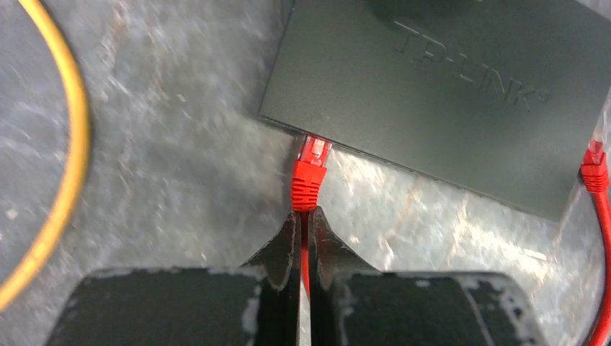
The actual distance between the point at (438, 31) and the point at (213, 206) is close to 13 centimetres.
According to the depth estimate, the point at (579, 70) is 16 centimetres from the camera.
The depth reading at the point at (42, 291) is 13 centimetres.
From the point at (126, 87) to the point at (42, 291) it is 9 centimetres.
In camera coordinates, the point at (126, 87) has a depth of 13 centimetres.
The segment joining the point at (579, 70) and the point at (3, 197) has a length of 27 centimetres.
